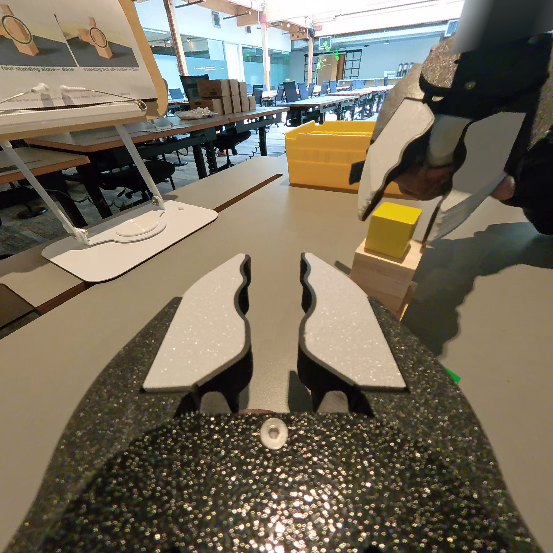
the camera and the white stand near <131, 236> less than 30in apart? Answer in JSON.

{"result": true}

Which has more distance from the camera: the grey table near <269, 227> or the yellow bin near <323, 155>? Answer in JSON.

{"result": "yellow bin"}

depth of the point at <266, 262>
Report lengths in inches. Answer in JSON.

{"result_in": 12.0}

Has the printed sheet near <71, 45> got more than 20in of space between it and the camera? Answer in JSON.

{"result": false}

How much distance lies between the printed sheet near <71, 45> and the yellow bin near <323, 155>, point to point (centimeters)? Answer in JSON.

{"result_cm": 39.7}

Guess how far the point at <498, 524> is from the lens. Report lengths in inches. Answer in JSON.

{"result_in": 1.6}

